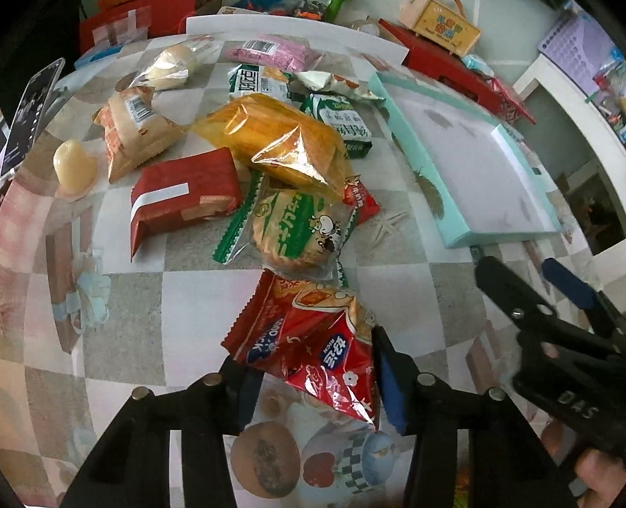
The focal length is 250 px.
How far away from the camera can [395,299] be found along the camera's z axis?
0.16 m

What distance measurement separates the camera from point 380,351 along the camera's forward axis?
0.09 metres

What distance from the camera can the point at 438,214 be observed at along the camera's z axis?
19.2cm

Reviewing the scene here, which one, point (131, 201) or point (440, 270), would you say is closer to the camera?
point (131, 201)

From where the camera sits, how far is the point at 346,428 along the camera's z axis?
12.2 centimetres

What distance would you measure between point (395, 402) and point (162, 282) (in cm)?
13.5

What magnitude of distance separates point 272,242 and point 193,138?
0.12m

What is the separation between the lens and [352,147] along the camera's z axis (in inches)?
7.60

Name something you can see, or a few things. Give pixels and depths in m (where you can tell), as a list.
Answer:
- red snack packet (313, 335): 0.091 m
- jelly cup (73, 168)
- green cracker packet (297, 229): 0.141 m
- red box (182, 192): 0.127 m
- yellow bag (276, 139): 0.138 m
- smartphone (28, 115)

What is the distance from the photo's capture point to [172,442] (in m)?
0.10

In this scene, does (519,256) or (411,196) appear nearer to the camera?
(411,196)

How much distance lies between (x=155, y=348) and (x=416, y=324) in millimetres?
168

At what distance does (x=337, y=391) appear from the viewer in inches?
3.30

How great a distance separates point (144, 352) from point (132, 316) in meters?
0.02

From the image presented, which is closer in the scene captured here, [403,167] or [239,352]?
[239,352]

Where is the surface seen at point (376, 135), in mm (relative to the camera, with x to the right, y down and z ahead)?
(64, -122, 230)

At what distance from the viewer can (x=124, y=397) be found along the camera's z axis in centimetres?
9.6

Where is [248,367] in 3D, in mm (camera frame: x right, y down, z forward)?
(-24, 41, 83)
